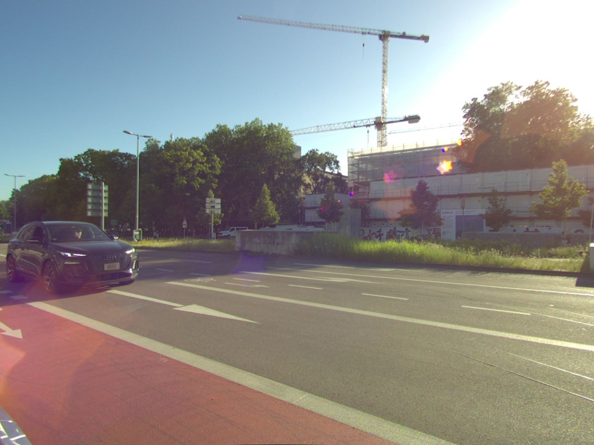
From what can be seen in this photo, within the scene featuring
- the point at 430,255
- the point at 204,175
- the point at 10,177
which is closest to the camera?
the point at 430,255

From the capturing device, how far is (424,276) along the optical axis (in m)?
10.5

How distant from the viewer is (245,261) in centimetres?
1538

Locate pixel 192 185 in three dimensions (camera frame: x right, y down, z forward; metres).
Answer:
(-17.26, -5.85, 60.49)

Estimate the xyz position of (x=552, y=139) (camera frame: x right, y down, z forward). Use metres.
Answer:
(31.89, -10.08, 47.76)

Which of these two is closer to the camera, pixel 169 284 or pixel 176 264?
pixel 169 284

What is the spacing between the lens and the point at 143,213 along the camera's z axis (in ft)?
191

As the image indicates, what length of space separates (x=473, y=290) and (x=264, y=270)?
632 centimetres

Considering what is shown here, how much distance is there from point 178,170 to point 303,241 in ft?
168

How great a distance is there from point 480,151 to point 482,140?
3.05 metres

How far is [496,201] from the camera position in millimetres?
41900

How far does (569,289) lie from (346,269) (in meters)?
5.80

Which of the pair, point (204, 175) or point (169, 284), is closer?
point (169, 284)

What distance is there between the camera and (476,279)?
973 cm

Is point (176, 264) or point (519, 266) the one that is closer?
point (519, 266)

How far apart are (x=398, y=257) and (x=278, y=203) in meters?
66.2

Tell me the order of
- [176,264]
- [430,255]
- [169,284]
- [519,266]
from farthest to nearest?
[176,264]
[430,255]
[519,266]
[169,284]

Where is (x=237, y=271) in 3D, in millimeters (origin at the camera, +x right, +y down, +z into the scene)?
(-1978, 1567, 12192)

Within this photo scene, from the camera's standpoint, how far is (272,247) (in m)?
17.3

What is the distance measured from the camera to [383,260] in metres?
13.8

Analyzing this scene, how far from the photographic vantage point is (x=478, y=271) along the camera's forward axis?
11.4 metres

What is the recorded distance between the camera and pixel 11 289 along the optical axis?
8.88m

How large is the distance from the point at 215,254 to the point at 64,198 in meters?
74.2
